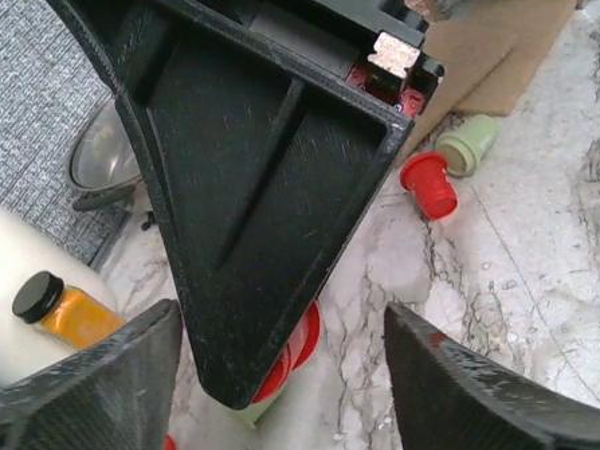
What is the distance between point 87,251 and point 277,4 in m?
0.606

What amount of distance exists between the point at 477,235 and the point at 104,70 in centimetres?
30.1

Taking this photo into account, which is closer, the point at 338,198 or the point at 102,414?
the point at 102,414

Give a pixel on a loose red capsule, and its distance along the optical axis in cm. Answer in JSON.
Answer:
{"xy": [430, 184], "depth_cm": 38.0}

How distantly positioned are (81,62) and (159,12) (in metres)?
0.641

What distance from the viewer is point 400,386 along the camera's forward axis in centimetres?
12.0

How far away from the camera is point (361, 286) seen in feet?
1.264

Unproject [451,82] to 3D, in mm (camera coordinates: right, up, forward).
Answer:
(128, 120, 454)

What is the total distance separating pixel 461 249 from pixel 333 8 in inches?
11.01

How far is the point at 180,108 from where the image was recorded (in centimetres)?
12.0

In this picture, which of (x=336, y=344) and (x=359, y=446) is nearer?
(x=359, y=446)

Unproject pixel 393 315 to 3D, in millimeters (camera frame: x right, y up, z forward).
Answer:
(23, -22, 130)

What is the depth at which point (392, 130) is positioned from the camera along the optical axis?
104 mm

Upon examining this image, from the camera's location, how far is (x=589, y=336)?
0.285m

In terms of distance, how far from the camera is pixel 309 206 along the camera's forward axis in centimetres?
11.6

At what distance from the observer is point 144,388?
10.7 cm

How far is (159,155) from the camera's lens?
12.2cm

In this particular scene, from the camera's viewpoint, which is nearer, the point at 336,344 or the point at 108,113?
the point at 336,344
